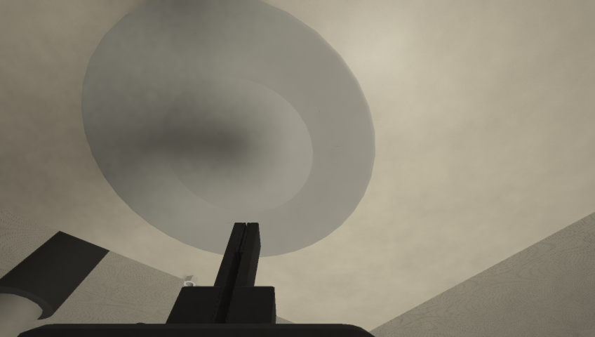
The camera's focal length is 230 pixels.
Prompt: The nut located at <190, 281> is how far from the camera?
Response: 32.2cm

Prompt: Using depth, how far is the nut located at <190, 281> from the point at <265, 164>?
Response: 22.4cm

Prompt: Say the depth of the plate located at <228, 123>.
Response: 20.5cm

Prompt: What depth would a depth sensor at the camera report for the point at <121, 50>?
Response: 16.2cm

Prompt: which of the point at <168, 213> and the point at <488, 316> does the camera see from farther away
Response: the point at <488, 316>

